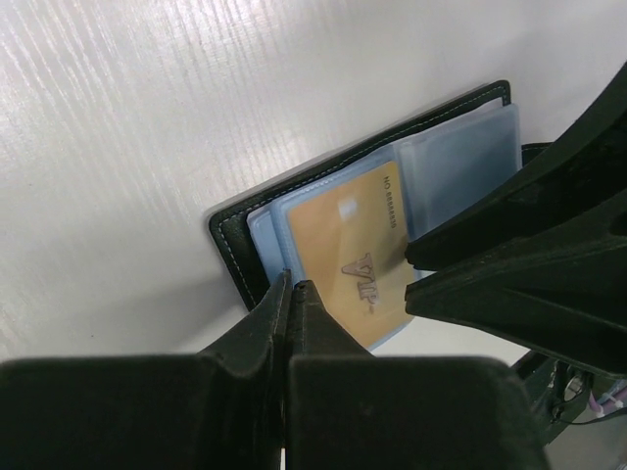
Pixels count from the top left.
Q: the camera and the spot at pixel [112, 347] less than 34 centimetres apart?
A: Yes.
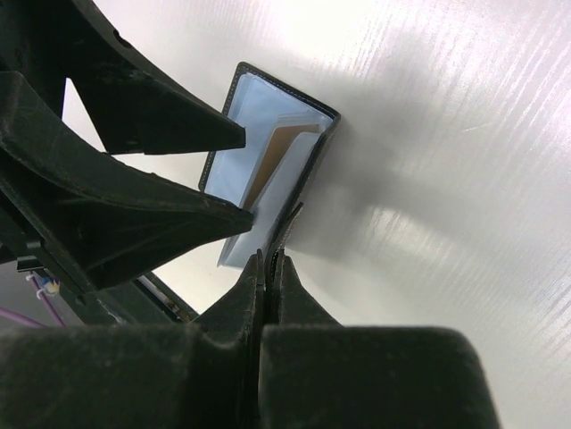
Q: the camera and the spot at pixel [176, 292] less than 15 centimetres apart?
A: No.
